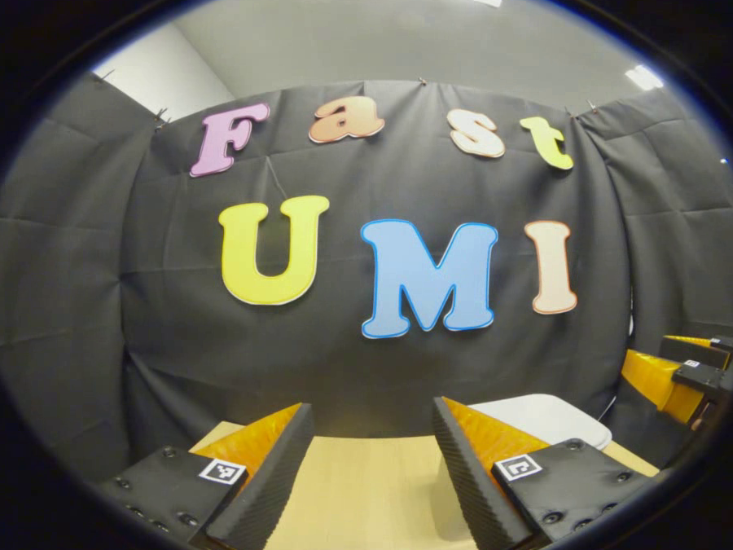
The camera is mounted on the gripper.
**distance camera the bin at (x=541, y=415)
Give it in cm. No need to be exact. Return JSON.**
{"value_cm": 34}

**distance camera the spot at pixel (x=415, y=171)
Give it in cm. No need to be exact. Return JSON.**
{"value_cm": 69}

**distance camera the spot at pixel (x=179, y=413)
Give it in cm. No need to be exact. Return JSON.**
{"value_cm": 64}

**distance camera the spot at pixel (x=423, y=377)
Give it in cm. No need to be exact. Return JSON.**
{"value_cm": 65}

